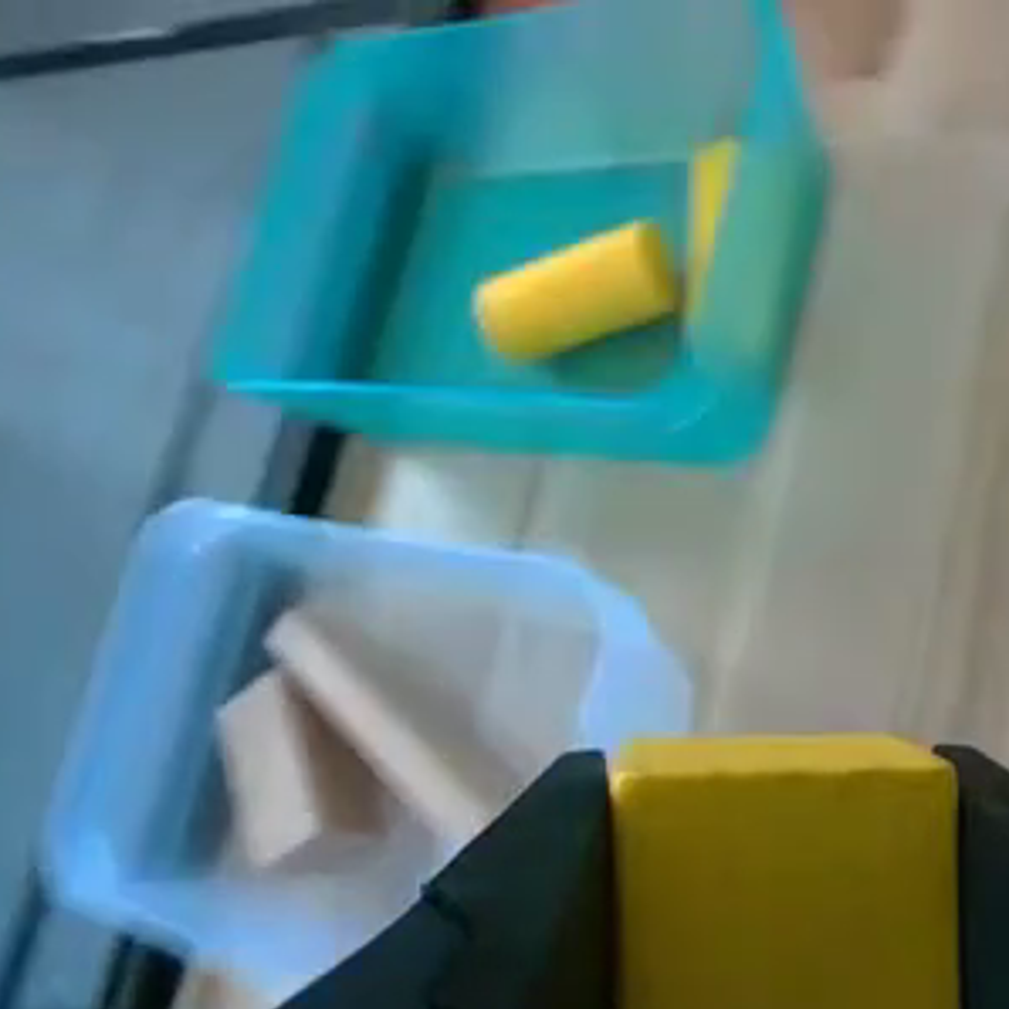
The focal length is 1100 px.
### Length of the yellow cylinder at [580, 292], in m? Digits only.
0.06

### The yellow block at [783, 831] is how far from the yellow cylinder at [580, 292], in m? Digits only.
0.29

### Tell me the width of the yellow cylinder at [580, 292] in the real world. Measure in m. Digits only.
0.03

